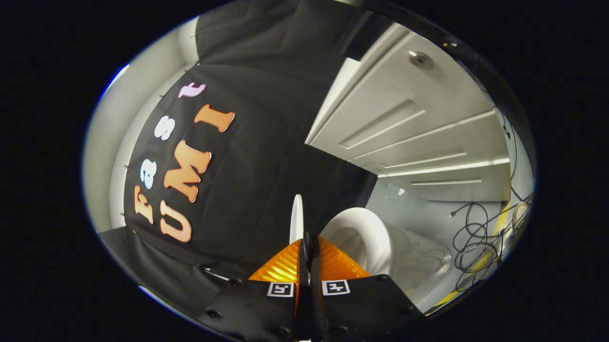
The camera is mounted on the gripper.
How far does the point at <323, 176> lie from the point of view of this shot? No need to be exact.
106cm
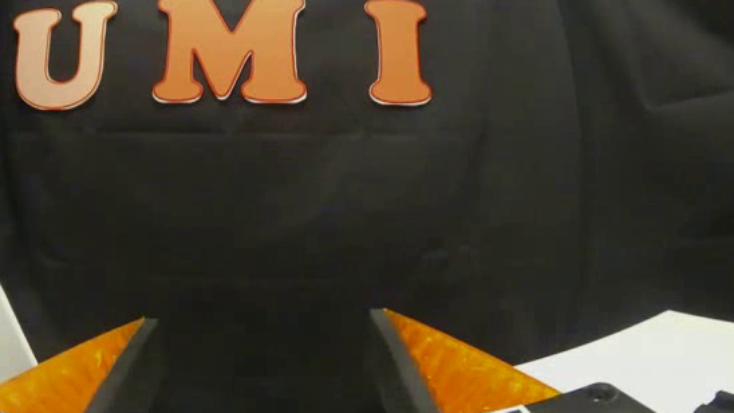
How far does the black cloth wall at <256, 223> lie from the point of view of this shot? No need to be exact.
100cm
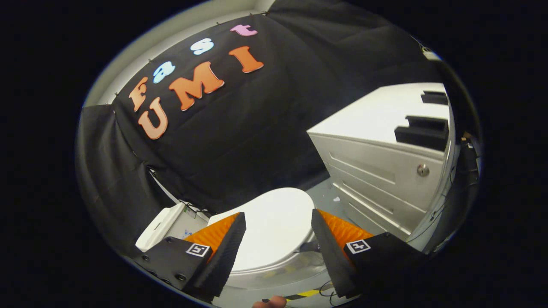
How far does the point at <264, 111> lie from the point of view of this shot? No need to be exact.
74cm
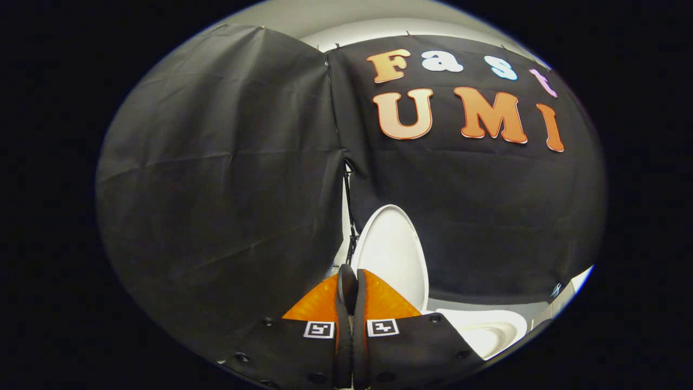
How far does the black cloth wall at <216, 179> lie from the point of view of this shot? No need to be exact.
48cm
